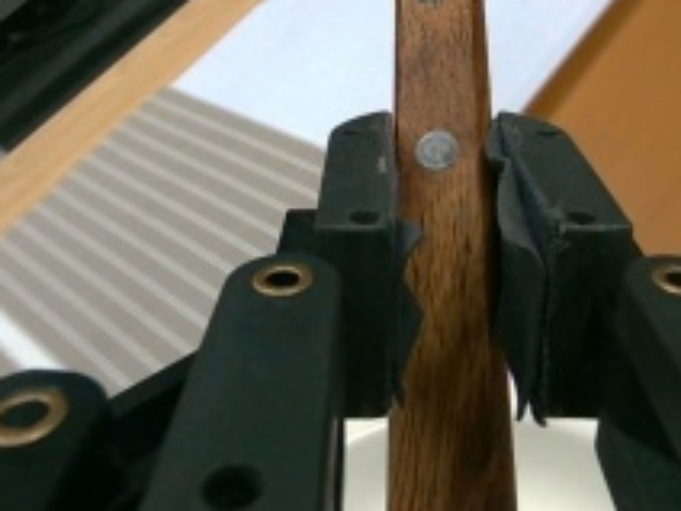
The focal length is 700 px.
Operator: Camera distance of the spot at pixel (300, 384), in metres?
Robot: 0.063 m.
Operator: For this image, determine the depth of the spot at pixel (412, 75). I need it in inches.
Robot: 4.5 in.
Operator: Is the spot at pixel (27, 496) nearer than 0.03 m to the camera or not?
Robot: No.
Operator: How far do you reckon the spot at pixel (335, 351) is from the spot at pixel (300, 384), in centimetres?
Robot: 0.6 cm.
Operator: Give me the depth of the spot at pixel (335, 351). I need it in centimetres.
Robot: 6.8 cm.
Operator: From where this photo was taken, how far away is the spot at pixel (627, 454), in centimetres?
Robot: 7.8 cm.
